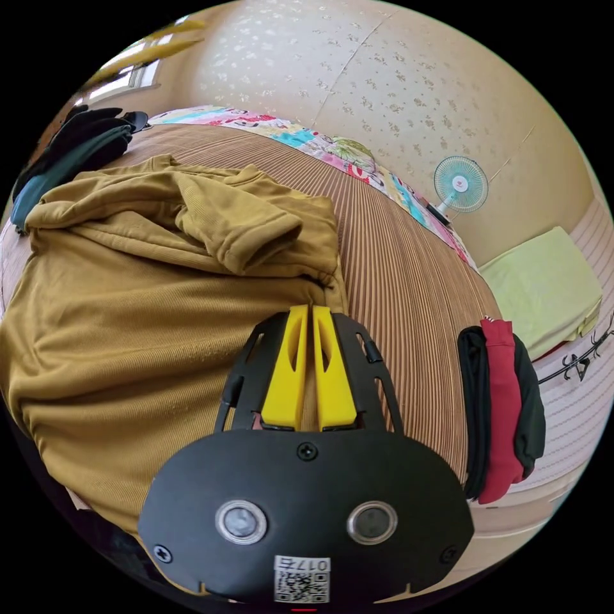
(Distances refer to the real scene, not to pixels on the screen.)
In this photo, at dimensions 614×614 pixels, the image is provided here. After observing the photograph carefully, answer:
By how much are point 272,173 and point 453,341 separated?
0.63 meters

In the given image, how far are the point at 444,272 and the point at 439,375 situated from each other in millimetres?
450

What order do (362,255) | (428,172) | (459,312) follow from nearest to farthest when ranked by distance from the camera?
1. (362,255)
2. (459,312)
3. (428,172)

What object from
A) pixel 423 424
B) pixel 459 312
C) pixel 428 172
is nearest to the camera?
pixel 423 424

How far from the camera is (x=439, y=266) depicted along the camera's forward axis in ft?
1.77

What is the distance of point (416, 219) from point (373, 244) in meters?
0.65

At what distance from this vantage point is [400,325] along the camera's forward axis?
274 mm

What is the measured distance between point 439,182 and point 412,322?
1584mm

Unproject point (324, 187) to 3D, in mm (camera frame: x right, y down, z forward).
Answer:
(49, -355, 432)

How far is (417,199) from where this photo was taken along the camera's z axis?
1.13m

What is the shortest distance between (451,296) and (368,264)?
39.0cm

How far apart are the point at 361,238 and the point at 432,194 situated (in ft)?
5.69

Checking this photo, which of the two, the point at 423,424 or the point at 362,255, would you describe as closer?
the point at 423,424

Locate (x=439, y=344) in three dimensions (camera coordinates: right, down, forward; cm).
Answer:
(27.7, 6.4, 31.2)

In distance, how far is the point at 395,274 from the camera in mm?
343

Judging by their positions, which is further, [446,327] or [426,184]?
[426,184]

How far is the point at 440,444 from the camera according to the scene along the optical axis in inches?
7.89

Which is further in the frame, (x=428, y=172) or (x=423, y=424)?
(x=428, y=172)

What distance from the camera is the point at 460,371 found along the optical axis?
1.053 feet

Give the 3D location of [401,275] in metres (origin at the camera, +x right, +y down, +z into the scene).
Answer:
(0.205, -0.083, 0.354)

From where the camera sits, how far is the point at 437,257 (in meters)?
0.58

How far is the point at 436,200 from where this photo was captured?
1.28m

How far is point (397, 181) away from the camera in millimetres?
1158
